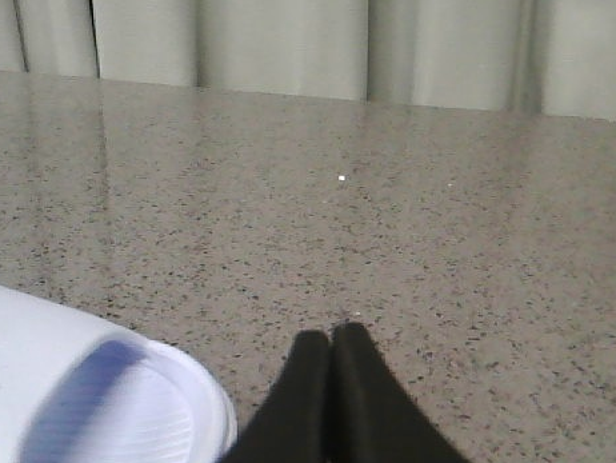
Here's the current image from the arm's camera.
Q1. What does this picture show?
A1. It shows a speckled brownish-grey surface with a white rounded object at the lower left and dark gripper fingers at the bottom.

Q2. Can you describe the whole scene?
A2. A flat, speckled brownish-grey surface fills most of the view, with pale vertical panels or folds behind it. Part of a smooth white object with a pale bluish-purple rounded area is at the lower left. The blurry dark tips of a gripper reach in from the bottom.

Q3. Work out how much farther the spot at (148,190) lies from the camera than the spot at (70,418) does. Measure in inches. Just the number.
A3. 8.3

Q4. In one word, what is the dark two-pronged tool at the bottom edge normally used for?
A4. Gripping

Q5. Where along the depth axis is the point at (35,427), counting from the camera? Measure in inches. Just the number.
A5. 6.9

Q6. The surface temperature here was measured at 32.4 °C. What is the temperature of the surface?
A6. It is 32.4 °C.

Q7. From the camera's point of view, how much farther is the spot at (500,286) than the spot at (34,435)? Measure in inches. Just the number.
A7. 5.6

